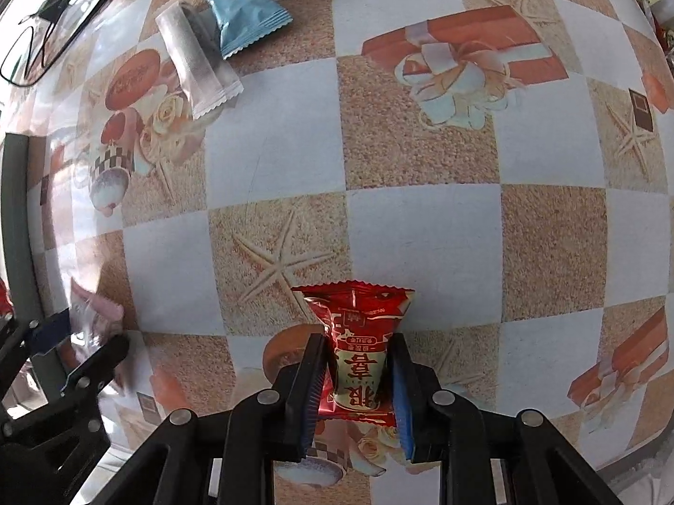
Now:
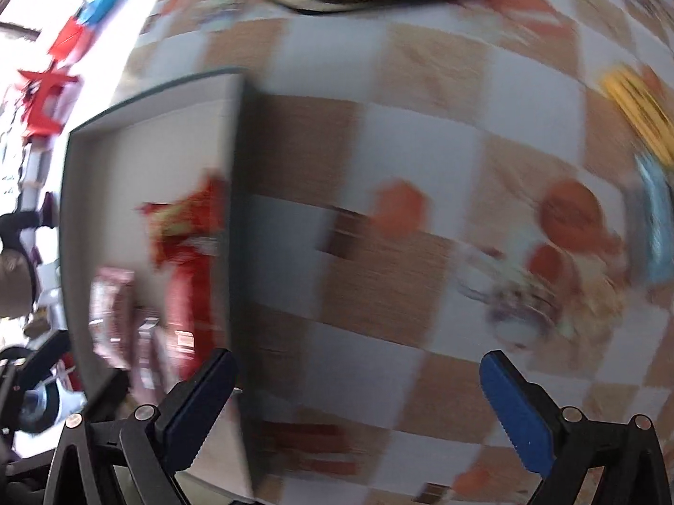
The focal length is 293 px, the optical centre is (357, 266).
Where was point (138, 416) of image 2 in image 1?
on the gripper
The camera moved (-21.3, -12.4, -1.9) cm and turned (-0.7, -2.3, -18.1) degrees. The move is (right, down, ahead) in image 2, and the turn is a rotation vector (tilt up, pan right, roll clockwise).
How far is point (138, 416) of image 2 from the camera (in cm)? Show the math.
In image 1: it moves with the camera, so can't triangulate
Depth by eye ≈ 5.7 cm
